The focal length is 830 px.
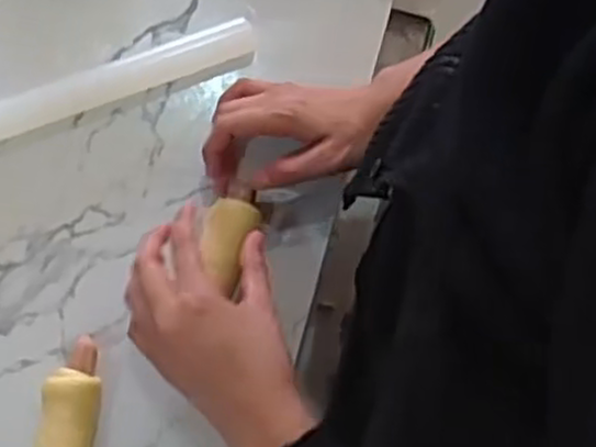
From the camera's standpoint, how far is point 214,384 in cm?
46.3

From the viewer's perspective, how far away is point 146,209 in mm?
560

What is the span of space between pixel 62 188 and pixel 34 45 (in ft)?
0.355

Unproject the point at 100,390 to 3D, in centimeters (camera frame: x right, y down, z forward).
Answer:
(-12.1, 10.1, 50.7)

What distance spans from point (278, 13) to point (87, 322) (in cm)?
26.2

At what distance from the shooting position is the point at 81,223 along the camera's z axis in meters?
0.549

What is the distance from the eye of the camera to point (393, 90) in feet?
1.782

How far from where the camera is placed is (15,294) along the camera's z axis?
20.98 inches

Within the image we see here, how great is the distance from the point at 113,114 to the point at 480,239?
0.374m

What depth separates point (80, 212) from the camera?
552 millimetres

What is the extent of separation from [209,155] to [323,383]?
25.4 centimetres

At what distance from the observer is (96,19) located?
0.579 m

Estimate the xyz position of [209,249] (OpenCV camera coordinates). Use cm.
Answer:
(-5.7, 1.6, 52.8)

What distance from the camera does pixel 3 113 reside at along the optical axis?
54.5 centimetres

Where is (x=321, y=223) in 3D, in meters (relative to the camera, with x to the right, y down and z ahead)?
(0.014, -0.001, 0.569)

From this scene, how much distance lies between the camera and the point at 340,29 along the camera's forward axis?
0.620 m
